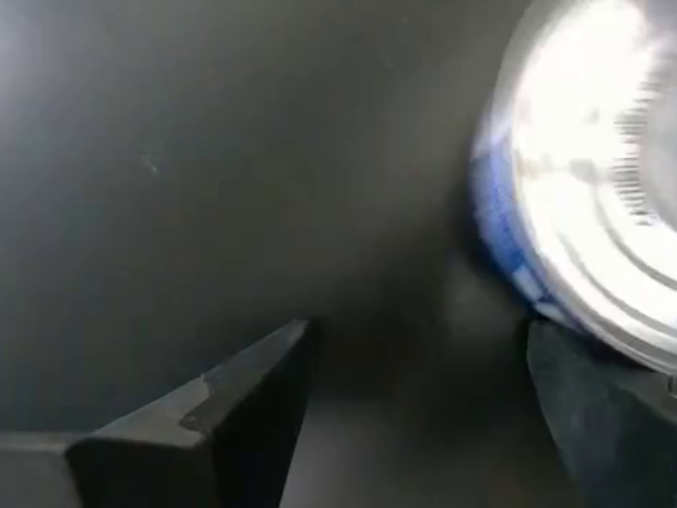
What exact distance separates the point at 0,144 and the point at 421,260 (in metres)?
0.115

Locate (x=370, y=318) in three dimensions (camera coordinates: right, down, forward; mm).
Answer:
(8, 16, 114)

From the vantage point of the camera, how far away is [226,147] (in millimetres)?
121

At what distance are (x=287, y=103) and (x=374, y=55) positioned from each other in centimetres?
2.5

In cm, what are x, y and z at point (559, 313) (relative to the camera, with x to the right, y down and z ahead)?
(4.7, 1.3, 9.2)

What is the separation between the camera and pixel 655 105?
0.091 metres

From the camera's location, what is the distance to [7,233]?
5.03 inches

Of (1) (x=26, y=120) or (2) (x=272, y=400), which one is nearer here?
(2) (x=272, y=400)

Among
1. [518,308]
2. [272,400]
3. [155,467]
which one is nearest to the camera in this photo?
[155,467]

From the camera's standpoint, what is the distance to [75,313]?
125 mm

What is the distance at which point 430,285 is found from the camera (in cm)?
11.3

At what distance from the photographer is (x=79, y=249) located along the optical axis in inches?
4.92

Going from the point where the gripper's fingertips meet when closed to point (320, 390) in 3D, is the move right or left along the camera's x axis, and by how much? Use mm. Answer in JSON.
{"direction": "left", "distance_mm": 25}

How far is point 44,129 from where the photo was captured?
0.417 feet

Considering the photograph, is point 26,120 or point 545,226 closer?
point 545,226

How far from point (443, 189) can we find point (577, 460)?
6.6 cm

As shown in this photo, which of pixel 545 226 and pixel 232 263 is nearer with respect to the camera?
pixel 545 226

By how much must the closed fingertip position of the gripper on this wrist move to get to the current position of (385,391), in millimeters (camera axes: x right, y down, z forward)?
(-8, 14, 5)

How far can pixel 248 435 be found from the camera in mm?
70

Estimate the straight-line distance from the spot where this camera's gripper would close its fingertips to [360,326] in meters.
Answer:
0.016

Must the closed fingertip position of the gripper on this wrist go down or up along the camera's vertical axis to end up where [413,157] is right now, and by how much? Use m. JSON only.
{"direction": "up", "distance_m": 0.044}

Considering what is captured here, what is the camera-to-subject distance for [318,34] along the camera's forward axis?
118 millimetres

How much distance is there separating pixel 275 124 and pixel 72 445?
0.313 feet

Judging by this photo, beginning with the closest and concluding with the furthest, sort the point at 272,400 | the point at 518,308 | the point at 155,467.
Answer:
the point at 155,467 → the point at 272,400 → the point at 518,308

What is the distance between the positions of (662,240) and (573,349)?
3.2 centimetres

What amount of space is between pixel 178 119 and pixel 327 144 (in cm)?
4.0

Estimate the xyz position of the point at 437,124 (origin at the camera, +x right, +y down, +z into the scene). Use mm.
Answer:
(25, -33, 114)
